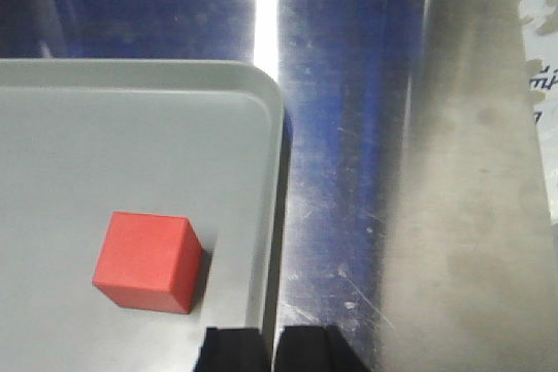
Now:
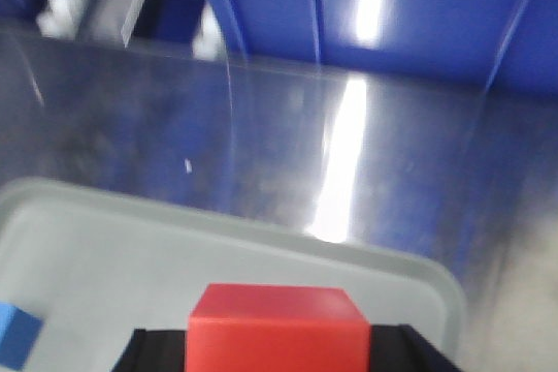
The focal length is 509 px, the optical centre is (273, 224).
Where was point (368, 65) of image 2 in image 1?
out of view
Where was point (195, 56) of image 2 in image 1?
out of view
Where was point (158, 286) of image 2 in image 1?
out of view
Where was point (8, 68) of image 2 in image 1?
out of view
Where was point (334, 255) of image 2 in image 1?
[132, 83]
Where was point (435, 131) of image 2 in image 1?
out of view
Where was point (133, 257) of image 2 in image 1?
out of view
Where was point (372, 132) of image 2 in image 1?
out of view
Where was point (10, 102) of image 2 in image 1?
out of view
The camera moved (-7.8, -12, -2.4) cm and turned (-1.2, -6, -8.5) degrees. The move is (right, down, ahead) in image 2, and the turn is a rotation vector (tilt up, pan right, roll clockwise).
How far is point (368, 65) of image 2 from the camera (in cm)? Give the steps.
Match in image 1: out of view, so can't triangulate
Estimated depth ≈ 39.6 cm
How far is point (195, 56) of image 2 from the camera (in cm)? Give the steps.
Match in image 1: out of view, so can't triangulate
Estimated depth ≈ 44.9 cm
